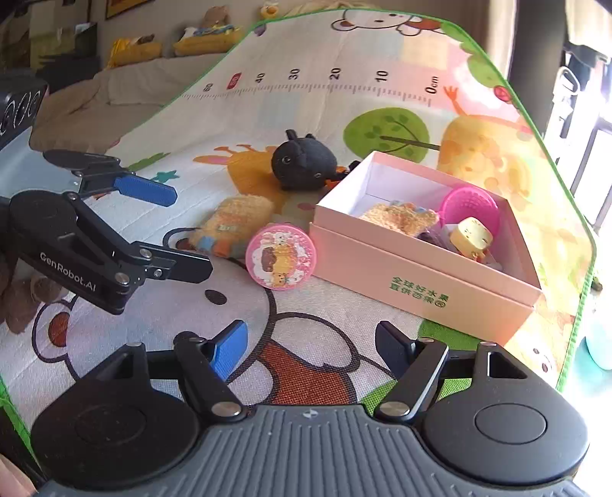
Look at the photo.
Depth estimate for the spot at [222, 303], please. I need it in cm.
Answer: Maybe 22.0 cm.
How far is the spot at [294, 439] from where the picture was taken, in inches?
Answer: I'd say 1.9 in.
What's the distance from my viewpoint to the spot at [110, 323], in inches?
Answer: Roughly 7.2 in.
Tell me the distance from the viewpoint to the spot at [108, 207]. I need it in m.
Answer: Approximately 0.297 m.
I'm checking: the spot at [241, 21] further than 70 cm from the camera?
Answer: Yep.
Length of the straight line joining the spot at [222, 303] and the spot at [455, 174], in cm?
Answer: That's roughly 41.9 cm.
